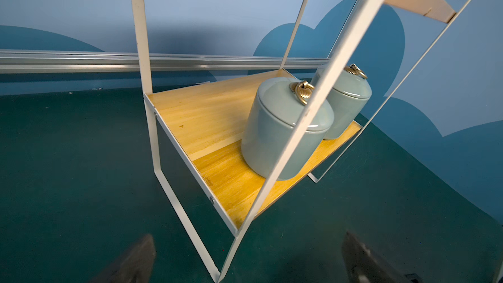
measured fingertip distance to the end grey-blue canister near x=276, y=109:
92 mm
